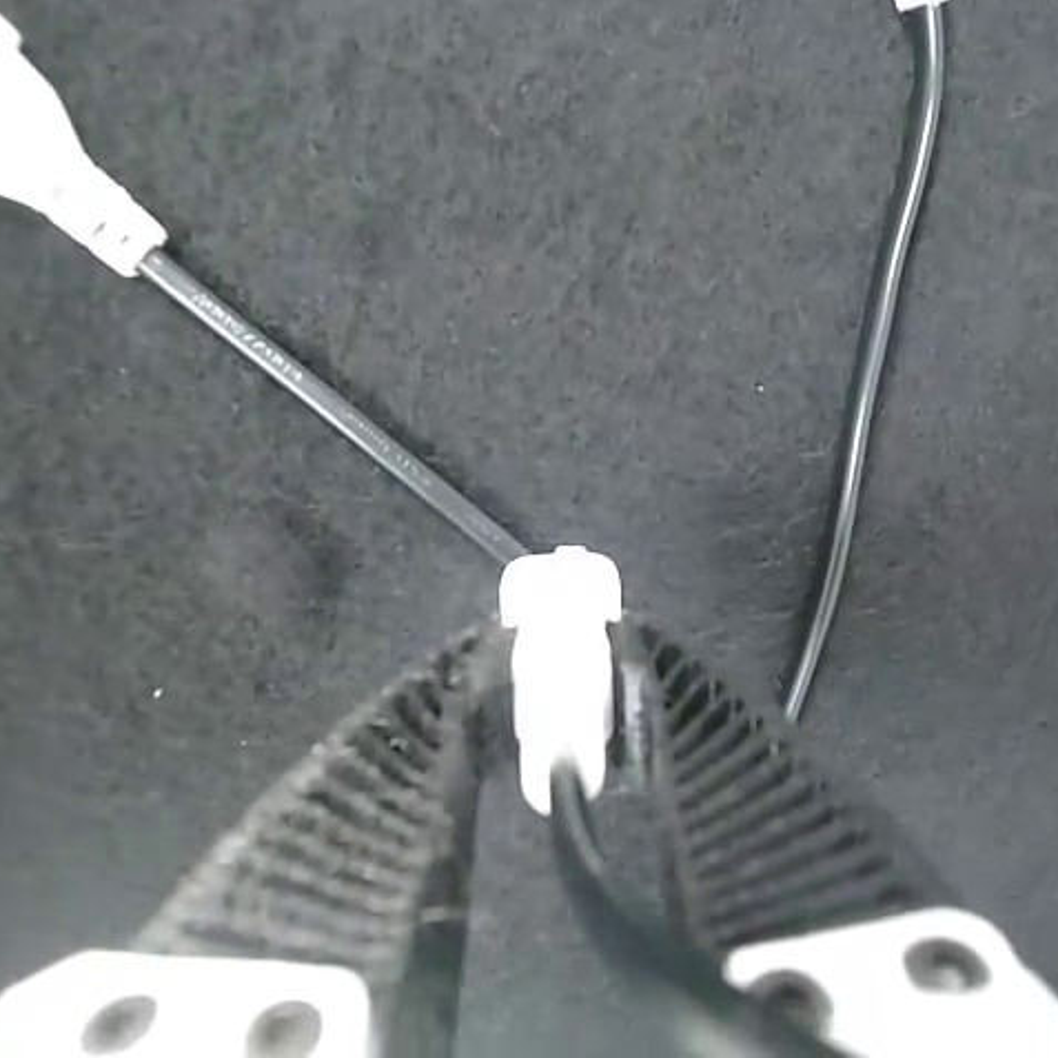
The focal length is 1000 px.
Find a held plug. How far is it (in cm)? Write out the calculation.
Location: (562, 679)
Endpoints: (513, 680), (611, 680)
Size in the image = 611 − 513 = 98 px
Physical size ≈ 1.2 cm
Distance = focal length × physical size ÷ size in the image = 1000 × 1.2 ÷ 98 = 12.2 cm
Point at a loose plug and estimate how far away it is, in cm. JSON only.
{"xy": [16, 127], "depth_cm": 15.0}
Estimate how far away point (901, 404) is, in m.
0.17
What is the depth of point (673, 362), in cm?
16.3
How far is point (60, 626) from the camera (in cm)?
16.6
